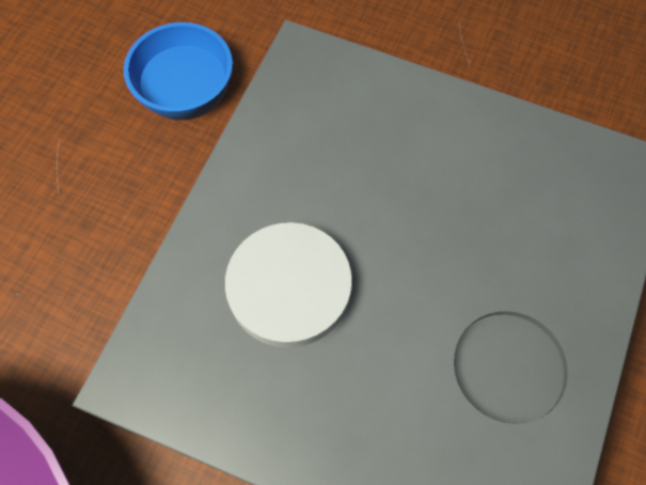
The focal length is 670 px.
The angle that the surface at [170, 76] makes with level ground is 0°.
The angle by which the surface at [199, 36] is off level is 75°.
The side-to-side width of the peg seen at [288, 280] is 0.054m.
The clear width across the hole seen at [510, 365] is 0.048m.
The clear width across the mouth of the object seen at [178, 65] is 0.053m.
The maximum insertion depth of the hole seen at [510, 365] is 0.005m.
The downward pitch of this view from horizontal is 67°.
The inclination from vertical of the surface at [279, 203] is 90°.
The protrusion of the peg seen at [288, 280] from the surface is 0.010m.
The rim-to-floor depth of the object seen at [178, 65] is 0.012m.
